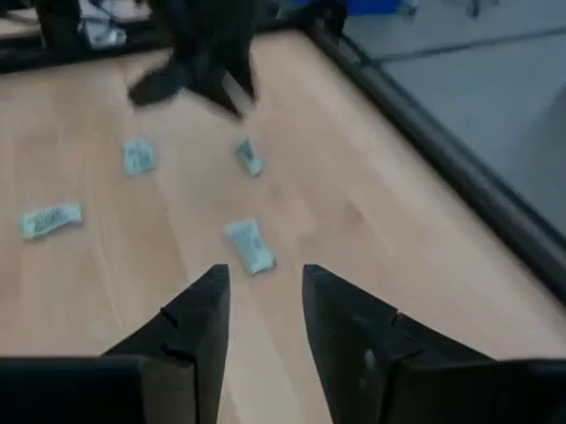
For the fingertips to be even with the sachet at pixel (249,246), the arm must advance 22.7 centimeters.
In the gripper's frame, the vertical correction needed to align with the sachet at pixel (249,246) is 9.9 centimeters down.
